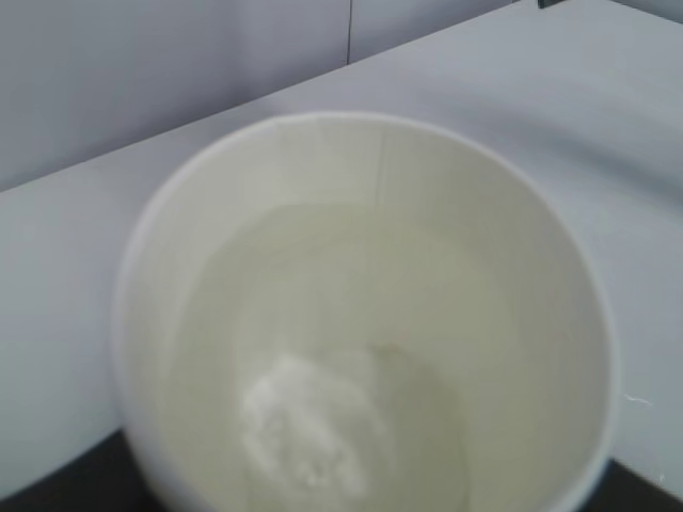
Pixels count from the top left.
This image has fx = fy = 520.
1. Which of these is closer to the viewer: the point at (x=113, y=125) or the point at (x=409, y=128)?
point at (x=409, y=128)
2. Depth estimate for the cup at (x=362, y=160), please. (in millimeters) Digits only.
114
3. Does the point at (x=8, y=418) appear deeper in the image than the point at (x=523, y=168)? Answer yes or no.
No
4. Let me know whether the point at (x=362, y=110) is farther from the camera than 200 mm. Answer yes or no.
Yes
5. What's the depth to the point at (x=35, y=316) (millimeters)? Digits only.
249
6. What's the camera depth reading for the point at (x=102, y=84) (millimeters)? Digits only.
365
